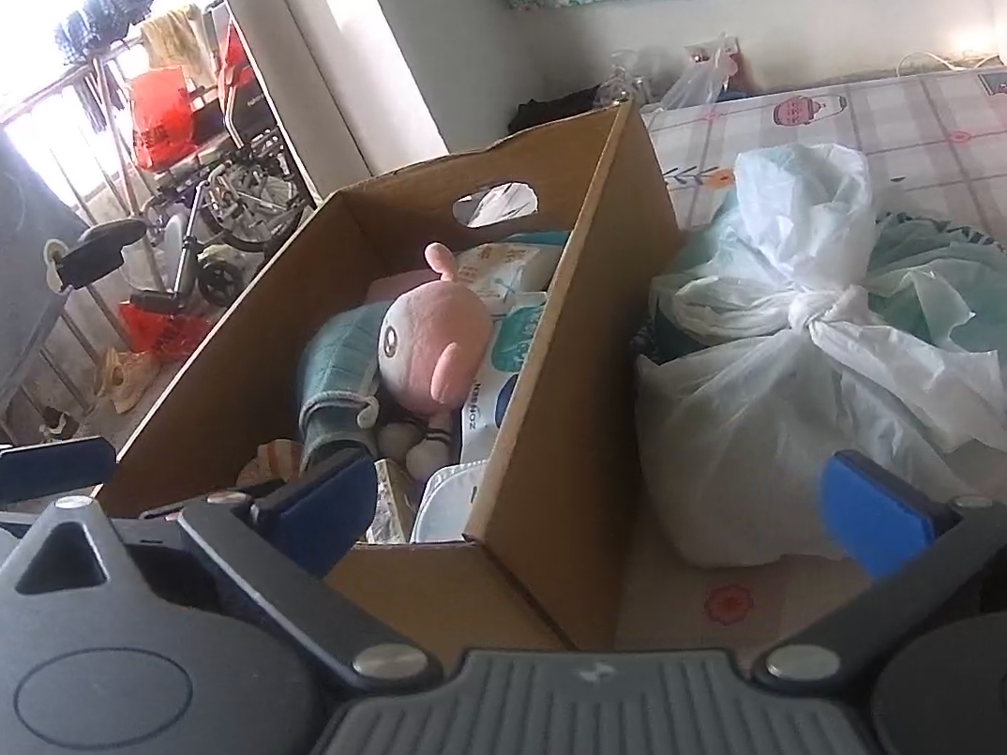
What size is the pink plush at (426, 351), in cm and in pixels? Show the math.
Physical span: about 9.5 cm
Edges: (402, 406), (458, 282)
Span in the image = sqrt((458 - 402)^2 + (406 - 282)^2) = 136 px
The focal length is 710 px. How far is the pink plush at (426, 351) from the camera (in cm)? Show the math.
Depth = focal length * physical span / span in the image = 710 * 9.5 / 136 = 49.6 cm
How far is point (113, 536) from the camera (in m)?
0.070
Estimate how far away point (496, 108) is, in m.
2.201
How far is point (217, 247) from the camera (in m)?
2.175
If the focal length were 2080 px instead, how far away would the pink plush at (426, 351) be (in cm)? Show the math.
Depth = focal length * physical span / span in the image = 2080 * 9.5 / 136 = 145.3 cm
